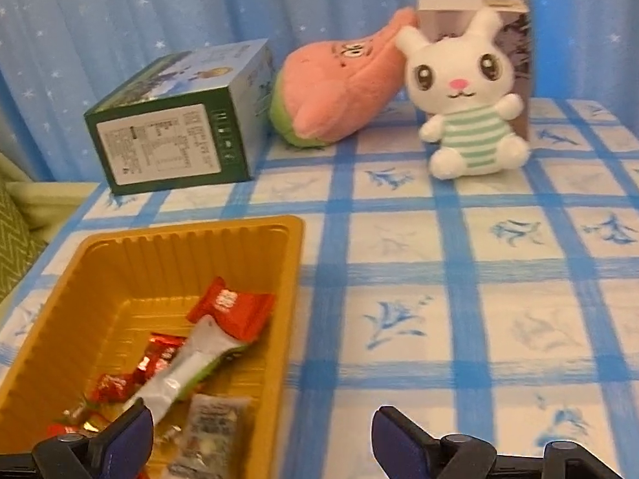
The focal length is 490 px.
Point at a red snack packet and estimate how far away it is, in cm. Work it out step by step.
Location: (161, 349)
Endpoints: (138, 381), (169, 334)
Size in the image = √((169 - 138)² + (381 - 334)²) = 56 px
Real size ≈ 4.8 cm
Distance from the camera = focal length × real size / size in the image = 490 × 4.8 / 56 = 42.0 cm
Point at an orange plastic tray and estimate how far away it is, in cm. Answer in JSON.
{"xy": [129, 285], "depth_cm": 46.4}
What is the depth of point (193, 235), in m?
0.425
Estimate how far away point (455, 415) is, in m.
0.311
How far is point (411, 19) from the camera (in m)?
0.495
